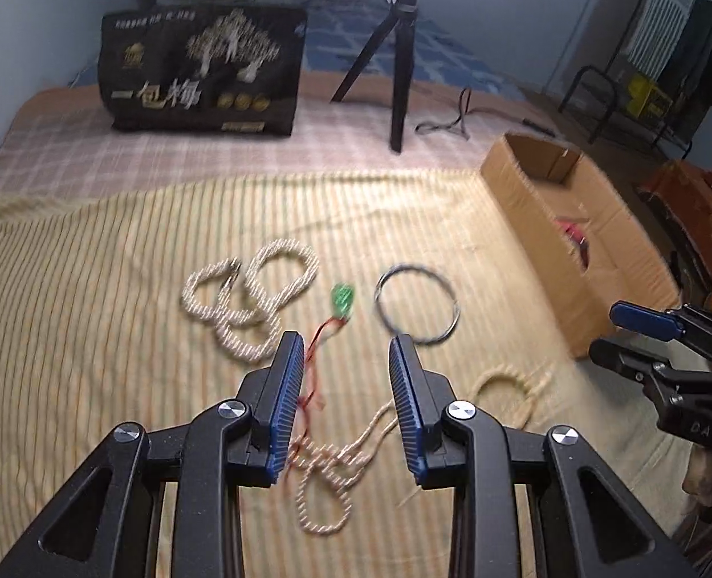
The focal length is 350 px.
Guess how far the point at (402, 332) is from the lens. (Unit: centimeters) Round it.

Depth: 26 cm.

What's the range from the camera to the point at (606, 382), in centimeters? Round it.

I'd say 27 cm.

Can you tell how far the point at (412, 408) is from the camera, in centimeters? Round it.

Approximately 8 cm.

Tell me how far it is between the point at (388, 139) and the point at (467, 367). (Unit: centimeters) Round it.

approx 29 cm

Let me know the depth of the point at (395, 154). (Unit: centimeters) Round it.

About 39 cm from the camera.

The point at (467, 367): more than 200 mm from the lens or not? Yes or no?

Yes

